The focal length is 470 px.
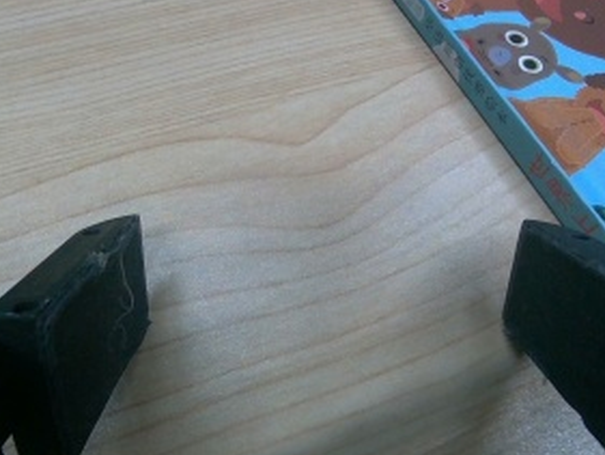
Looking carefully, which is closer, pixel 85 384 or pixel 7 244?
pixel 85 384

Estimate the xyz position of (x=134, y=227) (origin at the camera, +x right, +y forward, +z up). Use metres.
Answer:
(-0.031, 0.084, 0.000)

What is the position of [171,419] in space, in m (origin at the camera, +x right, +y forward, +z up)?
(-0.026, 0.090, -0.038)

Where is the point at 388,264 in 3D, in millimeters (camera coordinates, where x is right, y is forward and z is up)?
(19, 107, -8)

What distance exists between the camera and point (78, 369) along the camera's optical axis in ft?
0.214

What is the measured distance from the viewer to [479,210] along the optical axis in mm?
115

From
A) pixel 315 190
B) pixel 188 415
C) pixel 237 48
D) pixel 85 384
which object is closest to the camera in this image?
pixel 85 384

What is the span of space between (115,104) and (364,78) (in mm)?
70

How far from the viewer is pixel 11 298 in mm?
62

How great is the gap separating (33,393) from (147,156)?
0.071 m

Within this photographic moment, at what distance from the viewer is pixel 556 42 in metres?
0.131

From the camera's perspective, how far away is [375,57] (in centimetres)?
13.8

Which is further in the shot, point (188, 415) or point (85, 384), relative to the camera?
point (188, 415)

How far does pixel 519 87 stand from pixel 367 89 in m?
0.039

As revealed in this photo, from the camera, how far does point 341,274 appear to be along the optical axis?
106 mm

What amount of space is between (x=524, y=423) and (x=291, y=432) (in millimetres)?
46

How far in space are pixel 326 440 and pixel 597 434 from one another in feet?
0.148

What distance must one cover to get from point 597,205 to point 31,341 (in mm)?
115

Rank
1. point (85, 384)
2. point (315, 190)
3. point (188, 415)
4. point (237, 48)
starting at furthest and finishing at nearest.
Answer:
point (237, 48), point (315, 190), point (188, 415), point (85, 384)

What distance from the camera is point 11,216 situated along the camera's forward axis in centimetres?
10.9

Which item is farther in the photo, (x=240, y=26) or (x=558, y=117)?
(x=240, y=26)

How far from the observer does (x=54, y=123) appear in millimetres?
122

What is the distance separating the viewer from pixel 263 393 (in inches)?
3.67
